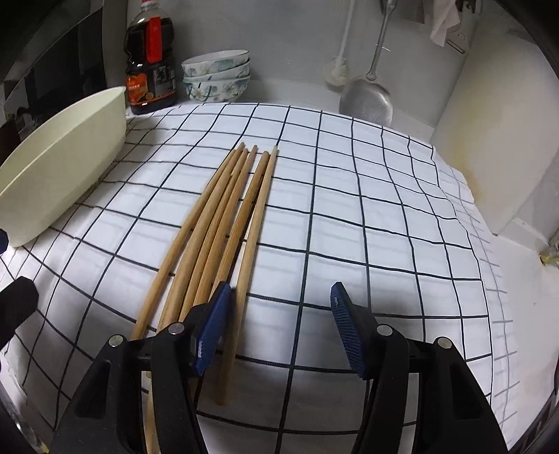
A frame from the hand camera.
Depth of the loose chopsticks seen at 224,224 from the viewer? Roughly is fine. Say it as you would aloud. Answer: Fifteen centimetres.
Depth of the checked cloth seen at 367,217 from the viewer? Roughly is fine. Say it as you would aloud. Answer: Eighteen centimetres.
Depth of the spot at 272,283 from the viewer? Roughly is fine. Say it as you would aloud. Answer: Thirteen centimetres.
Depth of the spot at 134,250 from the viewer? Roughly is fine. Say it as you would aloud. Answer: Thirteen centimetres.
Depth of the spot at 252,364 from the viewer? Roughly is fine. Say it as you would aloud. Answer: Ten centimetres.
